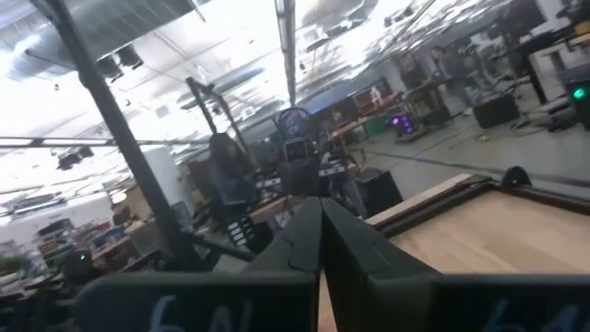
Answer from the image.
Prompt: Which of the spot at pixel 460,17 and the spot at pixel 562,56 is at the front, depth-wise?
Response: the spot at pixel 562,56

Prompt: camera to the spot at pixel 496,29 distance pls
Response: about 4.30 m

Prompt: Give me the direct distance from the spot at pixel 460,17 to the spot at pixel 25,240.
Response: about 6.55 m

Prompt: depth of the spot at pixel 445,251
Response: about 0.54 m

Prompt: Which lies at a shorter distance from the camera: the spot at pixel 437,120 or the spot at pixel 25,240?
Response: the spot at pixel 25,240

